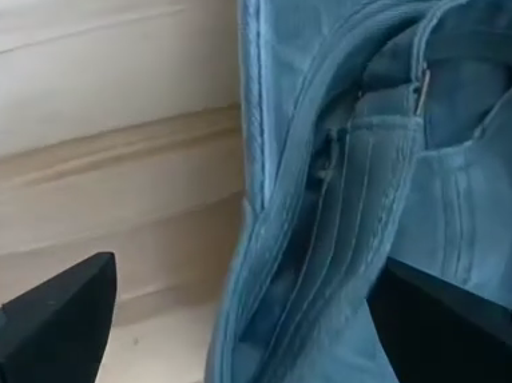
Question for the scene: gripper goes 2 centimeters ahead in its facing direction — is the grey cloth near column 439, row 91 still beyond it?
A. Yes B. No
A.
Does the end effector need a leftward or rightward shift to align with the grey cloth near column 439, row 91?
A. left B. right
B.
